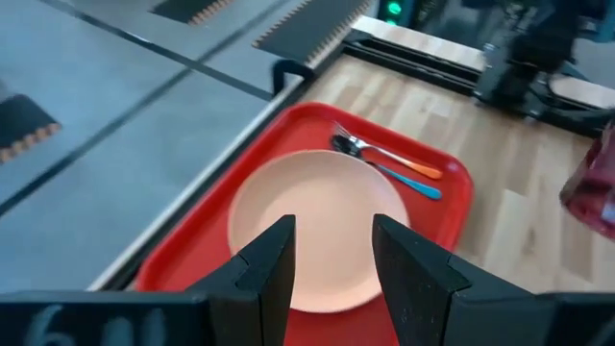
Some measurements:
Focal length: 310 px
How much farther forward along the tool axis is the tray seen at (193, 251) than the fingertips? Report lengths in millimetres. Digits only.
289
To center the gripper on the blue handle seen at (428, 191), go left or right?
right
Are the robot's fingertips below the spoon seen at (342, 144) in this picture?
yes
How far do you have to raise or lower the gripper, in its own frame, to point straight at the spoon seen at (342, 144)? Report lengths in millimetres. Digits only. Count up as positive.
-80
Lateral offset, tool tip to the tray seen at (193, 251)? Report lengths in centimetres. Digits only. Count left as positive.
17.9
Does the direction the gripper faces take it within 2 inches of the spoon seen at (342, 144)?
no
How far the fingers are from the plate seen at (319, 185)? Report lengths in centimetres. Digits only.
40.3
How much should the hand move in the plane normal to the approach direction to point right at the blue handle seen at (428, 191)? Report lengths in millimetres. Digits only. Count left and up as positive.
(-183, -143)
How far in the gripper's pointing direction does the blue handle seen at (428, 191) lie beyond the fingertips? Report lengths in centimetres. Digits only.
37.4
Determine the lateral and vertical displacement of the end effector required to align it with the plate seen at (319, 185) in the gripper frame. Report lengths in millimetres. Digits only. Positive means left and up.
(-5, -135)
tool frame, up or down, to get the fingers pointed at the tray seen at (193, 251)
down
